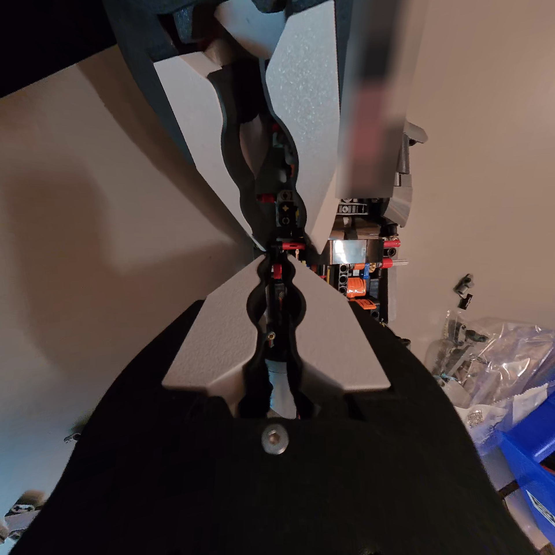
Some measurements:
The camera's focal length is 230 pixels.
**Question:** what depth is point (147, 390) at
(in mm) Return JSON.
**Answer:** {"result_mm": 62}

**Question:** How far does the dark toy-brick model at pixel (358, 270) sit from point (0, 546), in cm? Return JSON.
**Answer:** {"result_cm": 36.7}

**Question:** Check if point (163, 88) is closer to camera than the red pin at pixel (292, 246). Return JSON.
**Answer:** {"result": true}

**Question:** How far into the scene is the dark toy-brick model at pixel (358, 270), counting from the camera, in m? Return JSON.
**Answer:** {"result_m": 0.168}

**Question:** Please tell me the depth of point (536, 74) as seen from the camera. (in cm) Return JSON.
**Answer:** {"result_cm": 19.7}

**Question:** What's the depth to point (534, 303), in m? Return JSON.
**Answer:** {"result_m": 0.251}

